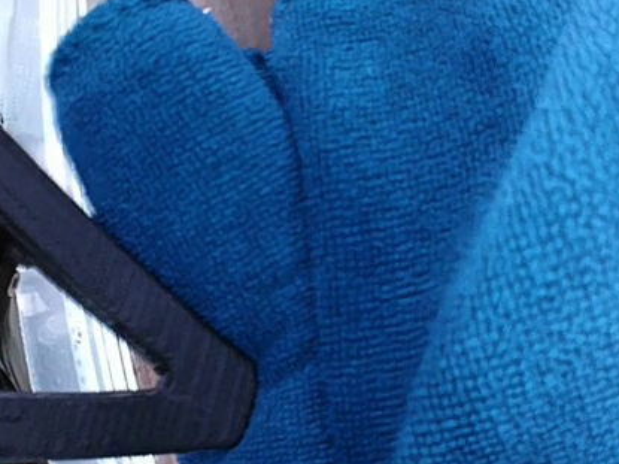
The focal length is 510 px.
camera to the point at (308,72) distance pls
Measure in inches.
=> 3.2 inches
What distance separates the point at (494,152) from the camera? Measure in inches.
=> 2.7 inches
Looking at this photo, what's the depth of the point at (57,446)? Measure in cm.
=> 6.4 centimetres
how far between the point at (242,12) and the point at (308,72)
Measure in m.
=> 0.056 metres
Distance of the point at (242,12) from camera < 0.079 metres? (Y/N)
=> N
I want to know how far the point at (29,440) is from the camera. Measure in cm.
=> 6.2 centimetres
